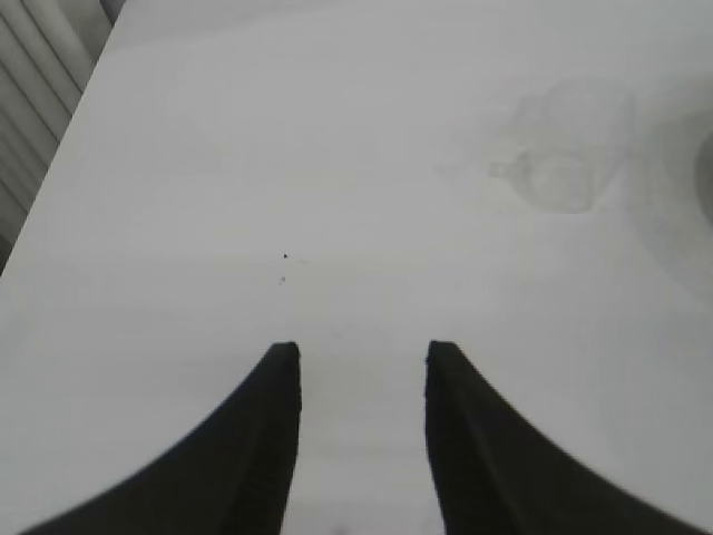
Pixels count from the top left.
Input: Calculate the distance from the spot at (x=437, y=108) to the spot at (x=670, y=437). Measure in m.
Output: about 0.314m
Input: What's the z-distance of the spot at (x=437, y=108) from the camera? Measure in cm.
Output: about 51.2cm
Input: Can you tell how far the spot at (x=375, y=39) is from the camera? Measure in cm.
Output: about 57.1cm
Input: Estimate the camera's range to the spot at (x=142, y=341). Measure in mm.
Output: about 391mm
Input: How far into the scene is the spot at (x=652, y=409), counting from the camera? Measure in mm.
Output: about 352mm
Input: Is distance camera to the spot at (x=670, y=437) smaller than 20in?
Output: yes
